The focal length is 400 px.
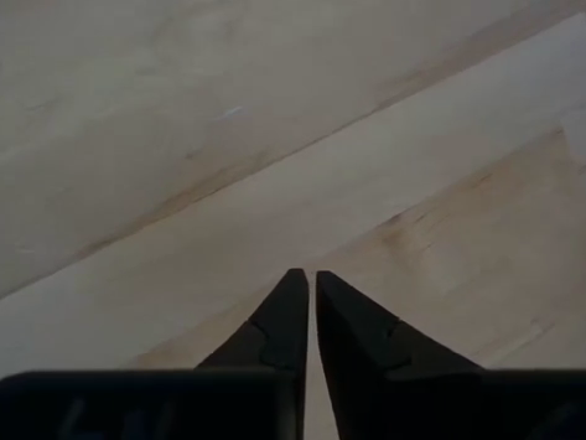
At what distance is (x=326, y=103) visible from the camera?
0.589 feet

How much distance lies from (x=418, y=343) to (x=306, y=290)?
0.031 meters

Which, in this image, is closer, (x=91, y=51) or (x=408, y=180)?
(x=91, y=51)

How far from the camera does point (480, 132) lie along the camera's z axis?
200 mm

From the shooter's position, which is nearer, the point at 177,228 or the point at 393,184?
the point at 177,228

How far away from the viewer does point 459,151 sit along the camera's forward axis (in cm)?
19.8

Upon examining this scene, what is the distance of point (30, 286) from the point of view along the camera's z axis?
0.504ft

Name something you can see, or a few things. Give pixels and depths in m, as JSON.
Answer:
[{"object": "tabletop", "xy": [125, 182], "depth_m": 0.160}]

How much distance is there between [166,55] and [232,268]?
0.303ft

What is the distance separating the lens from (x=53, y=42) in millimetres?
150

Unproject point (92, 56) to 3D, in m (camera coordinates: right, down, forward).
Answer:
(-0.079, -0.064, 0.154)

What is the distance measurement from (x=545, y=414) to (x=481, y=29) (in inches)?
8.07

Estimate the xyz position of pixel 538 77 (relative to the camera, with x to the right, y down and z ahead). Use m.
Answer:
(0.123, -0.072, 0.206)

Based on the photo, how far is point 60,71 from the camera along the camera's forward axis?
152 millimetres

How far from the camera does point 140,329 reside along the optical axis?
165 mm

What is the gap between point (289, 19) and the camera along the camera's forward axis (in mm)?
173

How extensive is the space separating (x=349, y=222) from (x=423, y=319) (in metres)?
0.062

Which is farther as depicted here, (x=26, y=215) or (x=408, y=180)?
(x=408, y=180)
